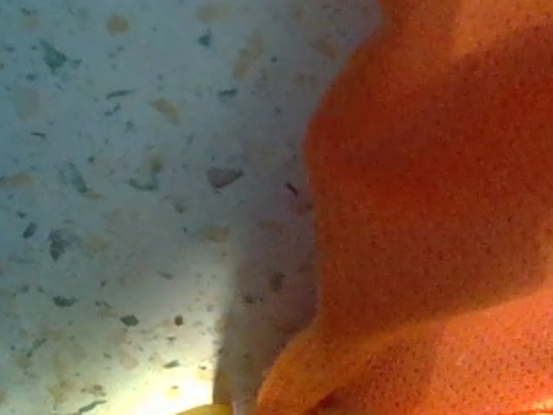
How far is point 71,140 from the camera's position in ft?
0.22

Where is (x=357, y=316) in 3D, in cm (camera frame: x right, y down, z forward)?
(0.9, 1.2, 7.6)

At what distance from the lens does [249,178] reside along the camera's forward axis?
72mm

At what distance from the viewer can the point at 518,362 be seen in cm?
9.0

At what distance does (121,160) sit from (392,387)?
4.6cm

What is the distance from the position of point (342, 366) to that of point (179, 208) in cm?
2.8

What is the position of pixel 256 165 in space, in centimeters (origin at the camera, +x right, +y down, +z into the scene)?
(-0.2, -0.4, 7.2)

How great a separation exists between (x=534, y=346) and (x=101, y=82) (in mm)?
62

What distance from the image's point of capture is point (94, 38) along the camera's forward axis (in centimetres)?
6.2

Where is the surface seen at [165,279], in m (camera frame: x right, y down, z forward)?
(-0.013, 0.008, 0.078)

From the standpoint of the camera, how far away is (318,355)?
80mm

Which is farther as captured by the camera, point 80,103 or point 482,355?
point 482,355

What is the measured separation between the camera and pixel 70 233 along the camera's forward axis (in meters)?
0.07

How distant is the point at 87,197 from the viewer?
7.1 centimetres

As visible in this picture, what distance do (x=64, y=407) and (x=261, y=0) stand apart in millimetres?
56

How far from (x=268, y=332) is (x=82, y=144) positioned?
0.108 feet

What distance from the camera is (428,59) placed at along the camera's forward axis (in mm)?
66

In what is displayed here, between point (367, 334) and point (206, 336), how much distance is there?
0.064ft

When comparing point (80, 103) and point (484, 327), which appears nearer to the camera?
point (80, 103)

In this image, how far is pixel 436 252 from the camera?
0.07 m
